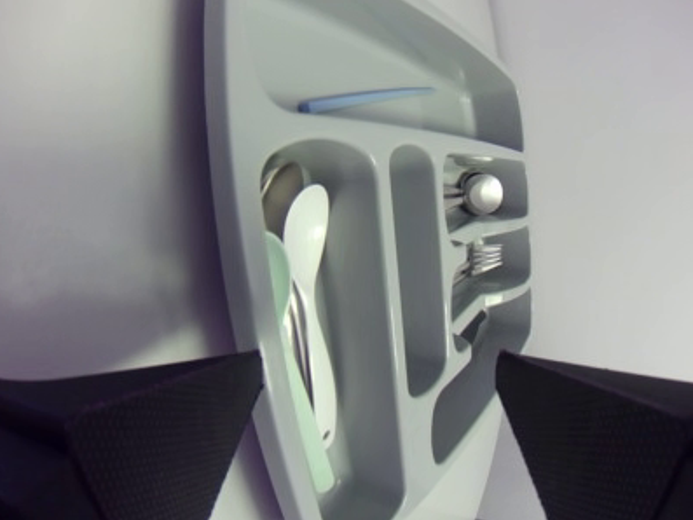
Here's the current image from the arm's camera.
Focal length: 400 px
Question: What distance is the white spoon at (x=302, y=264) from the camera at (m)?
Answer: 0.163 m

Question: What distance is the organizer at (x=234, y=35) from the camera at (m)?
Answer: 0.104 m

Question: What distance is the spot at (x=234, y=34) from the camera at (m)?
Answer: 0.104 m

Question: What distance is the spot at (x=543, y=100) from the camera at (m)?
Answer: 0.543 m

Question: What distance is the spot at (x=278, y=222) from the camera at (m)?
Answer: 0.148 m

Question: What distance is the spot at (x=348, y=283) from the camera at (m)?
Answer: 0.175 m

